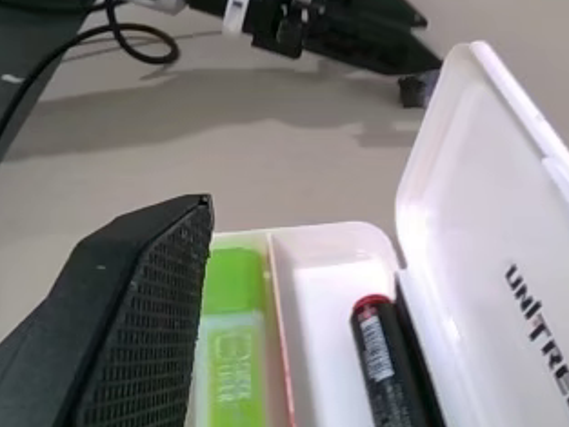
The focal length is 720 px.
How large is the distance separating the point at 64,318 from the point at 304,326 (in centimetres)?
21.3

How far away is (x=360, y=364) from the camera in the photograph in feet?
0.81

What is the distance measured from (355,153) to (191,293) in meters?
0.28

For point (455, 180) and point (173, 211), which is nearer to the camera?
point (173, 211)

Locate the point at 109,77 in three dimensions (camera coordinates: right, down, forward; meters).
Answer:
(-0.102, -0.081, 0.431)

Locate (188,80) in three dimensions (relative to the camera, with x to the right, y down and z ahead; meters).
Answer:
(-0.056, -0.078, 0.425)

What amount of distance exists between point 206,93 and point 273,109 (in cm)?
4.3

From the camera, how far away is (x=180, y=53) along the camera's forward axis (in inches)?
17.67

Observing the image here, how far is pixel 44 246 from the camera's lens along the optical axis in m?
0.32

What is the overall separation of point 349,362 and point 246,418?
53mm

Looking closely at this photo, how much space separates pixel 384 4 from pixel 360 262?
0.509ft

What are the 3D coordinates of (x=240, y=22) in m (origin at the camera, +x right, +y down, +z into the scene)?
(-0.022, -0.100, 0.374)

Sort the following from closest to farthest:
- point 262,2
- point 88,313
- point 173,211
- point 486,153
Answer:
point 88,313
point 173,211
point 486,153
point 262,2

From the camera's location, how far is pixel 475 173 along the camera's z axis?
0.777 ft

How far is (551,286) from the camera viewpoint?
0.19m

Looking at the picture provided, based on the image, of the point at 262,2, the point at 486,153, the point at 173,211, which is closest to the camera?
the point at 173,211

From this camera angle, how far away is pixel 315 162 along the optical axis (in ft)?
1.19

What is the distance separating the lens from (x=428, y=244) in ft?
0.89

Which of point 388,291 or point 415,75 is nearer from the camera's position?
point 388,291

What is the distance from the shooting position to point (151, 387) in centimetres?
7.7

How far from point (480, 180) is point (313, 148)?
5.82 inches

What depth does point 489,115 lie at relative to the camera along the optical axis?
0.23 metres
